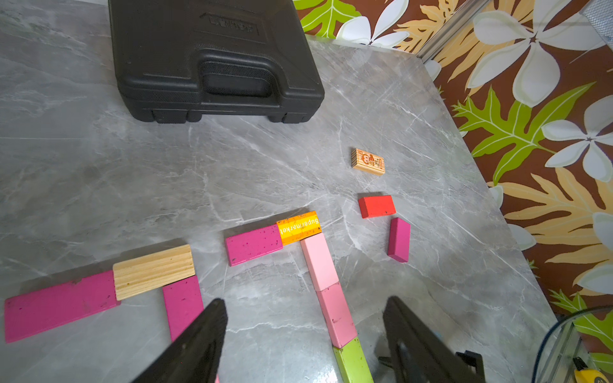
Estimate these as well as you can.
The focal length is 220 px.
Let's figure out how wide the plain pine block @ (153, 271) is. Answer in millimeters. 29 mm
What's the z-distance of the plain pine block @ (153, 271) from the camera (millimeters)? 194 mm
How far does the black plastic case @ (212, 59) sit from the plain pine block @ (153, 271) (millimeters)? 213 mm
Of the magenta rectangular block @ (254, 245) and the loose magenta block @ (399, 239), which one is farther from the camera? the loose magenta block
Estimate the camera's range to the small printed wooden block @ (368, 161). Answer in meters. 0.364 m
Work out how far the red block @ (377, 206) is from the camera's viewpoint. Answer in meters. 0.338 m
